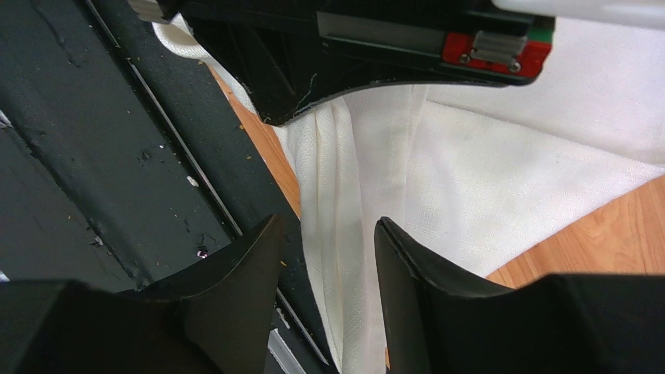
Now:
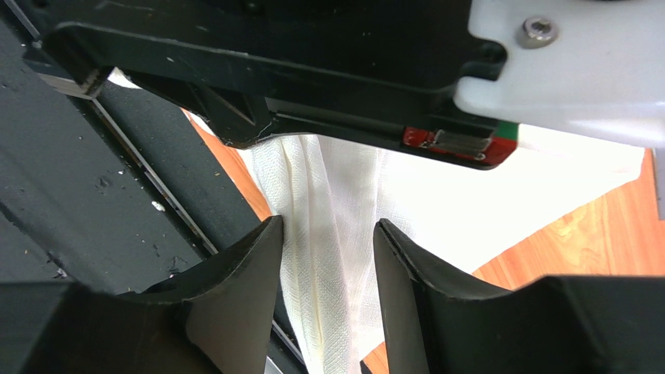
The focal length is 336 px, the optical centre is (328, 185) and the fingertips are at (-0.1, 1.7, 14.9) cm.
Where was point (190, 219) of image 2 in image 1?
[220, 200]
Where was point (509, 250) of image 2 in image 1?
[537, 248]
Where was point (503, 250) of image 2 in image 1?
[531, 246]
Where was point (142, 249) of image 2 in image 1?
[174, 223]
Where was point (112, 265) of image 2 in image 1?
[145, 237]
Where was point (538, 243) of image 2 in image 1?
[568, 243]
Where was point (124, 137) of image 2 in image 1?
[166, 117]
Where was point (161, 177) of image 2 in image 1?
[196, 158]
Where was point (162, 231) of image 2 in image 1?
[194, 207]
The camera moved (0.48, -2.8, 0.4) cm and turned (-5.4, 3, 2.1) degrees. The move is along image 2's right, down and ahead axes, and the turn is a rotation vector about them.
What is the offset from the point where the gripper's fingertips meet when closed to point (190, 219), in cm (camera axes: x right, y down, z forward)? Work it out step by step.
In image 1: (220, 200)
Lens distortion: small
Corrected for the turn = (220, 200) rotated by (5.4, -3, -2.1) degrees = (200, 173)
Shift in y = 173 - 219 = -46 px
Pixels from centre = 173 - 185 = -12 px
Depth = (focal length * move down - pixels from centre * move ahead) / shift = (336 * (-2.8) - (-12) * 0.4) / (-46) = (-940.8 - (-4.8)) / (-46) = -936 / (-46) = 20.3 cm
Right of the camera = (x - centre x) * depth / focal length = (190 - 328) * 20.3 / 336 = -8.3 cm
Down from the camera = (y - centre y) * depth / focal length = (219 - 185) * 20.3 / 336 = 2.1 cm
From the fingertips = (right, down, depth) - fingertips = (-8.3, 2.1, 20.3) - (-0.1, 1.7, 14.9) = (-8.2, 0.4, 5.4) cm
If I closed now, would that point be between the fingertips? no
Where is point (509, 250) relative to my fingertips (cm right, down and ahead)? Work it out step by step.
In image 1: (537, 248)
Lens distortion: small
Corrected for the turn = (537, 248) rotated by (5.4, -3, -2.1) degrees = (513, 207)
Shift in y = 207 - 250 = -43 px
Pixels from centre = 207 - 185 = 22 px
Depth = (focal length * move down - pixels from centre * move ahead) / shift = (336 * (-2.8) - 22 * 0.4) / (-43) = (-940.8 - 8.8) / (-43) = -949.6 / (-43) = 22.1 cm
Right of the camera ≈ 12.1 cm
Down from the camera ≈ 4.3 cm
From the fingertips = (right, down, depth) - fingertips = (12.1, 4.3, 22.1) - (-0.1, 1.7, 14.9) = (12.2, 2.6, 7.2) cm
If I closed now, would that point be between the fingertips? no
